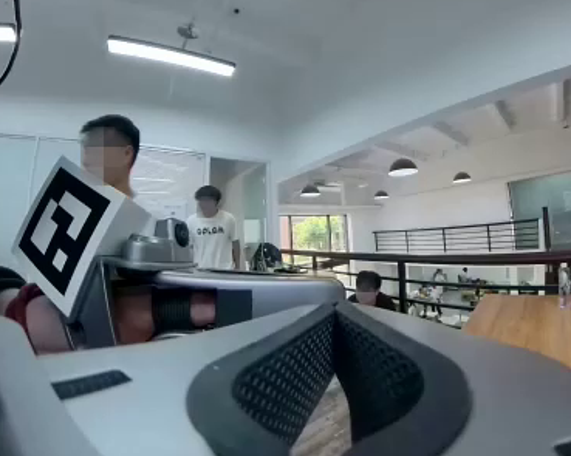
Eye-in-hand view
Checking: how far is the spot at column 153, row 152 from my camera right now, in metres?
2.536 m

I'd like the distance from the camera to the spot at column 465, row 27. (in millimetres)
957 mm

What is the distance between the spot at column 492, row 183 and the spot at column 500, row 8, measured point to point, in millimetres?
5085 mm

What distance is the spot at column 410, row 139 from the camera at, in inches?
175.2 in

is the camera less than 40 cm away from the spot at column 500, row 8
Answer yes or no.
no

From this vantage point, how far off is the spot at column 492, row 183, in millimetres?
4201 mm

